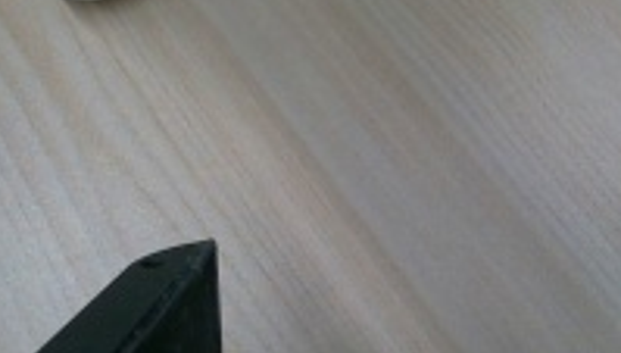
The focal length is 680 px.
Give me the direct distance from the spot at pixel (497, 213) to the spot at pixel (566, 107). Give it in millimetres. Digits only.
31
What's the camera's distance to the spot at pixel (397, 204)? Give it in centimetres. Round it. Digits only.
15
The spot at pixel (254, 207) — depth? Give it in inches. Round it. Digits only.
6
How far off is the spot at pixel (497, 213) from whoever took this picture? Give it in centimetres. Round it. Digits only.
14
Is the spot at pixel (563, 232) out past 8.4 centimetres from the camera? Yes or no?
Yes.
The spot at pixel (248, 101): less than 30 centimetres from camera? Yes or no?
Yes.
